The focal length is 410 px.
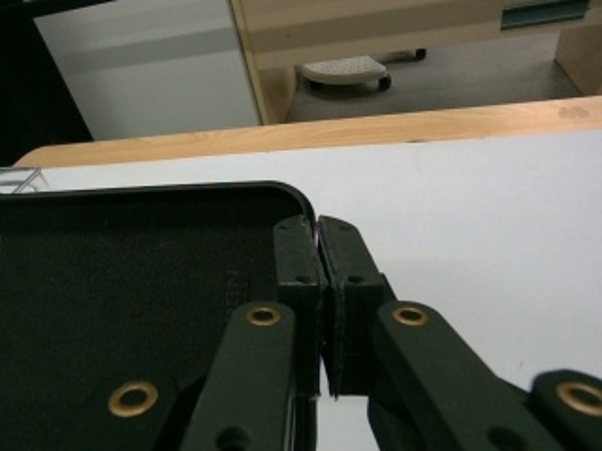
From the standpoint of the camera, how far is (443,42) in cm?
130.3

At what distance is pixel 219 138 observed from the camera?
504 millimetres

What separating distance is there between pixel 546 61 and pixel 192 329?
82.10 inches

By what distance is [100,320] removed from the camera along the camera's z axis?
98 millimetres

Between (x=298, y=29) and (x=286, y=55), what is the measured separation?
0.319 ft

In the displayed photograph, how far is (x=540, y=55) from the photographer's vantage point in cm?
180.1

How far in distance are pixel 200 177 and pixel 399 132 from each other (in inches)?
8.41

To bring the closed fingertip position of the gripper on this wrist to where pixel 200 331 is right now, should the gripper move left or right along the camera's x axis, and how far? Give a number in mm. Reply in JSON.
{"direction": "left", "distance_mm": 25}

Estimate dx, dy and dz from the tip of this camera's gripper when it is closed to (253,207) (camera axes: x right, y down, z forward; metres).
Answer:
(-0.014, -0.011, -0.011)

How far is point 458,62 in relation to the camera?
1.905 meters

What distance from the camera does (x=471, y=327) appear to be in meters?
0.235

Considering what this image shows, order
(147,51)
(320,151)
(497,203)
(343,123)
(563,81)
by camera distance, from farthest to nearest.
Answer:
(563,81) > (147,51) > (343,123) > (320,151) > (497,203)

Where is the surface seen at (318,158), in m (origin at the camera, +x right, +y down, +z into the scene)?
(0.017, -0.064, 0.392)

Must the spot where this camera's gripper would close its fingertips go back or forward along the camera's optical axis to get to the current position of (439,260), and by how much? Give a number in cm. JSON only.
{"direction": "forward", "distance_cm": 16.3}

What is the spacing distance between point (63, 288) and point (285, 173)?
29.0 cm

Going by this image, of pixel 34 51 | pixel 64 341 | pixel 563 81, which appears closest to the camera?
pixel 64 341

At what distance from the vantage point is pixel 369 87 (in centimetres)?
189.1

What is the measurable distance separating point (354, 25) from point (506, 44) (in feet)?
3.413

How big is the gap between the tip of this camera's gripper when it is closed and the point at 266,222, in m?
0.018

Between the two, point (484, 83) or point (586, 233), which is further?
point (484, 83)

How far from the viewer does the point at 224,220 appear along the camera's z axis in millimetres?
101

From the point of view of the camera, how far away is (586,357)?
213 millimetres

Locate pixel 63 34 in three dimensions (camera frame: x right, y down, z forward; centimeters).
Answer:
(-85.8, -69.0, 141.5)

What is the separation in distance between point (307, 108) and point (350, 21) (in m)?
0.586

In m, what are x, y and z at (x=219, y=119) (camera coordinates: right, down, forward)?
(-0.318, -0.412, 1.568)

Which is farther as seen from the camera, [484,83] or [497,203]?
[484,83]

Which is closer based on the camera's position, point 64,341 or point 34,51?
point 64,341
